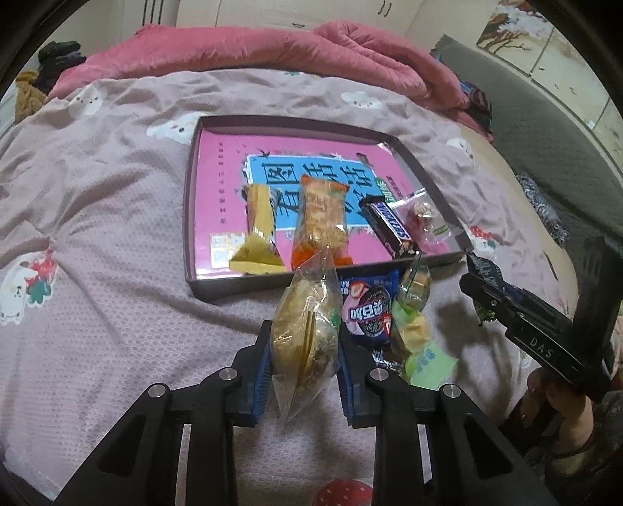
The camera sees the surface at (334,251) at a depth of 7.4 inches.
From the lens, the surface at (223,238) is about 7.6 inches away.
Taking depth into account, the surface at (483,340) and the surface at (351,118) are 15.2 inches apart.
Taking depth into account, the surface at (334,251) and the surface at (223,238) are 3.6 inches apart.
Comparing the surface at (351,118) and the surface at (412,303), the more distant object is the surface at (351,118).
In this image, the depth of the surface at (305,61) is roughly 20.3 inches.
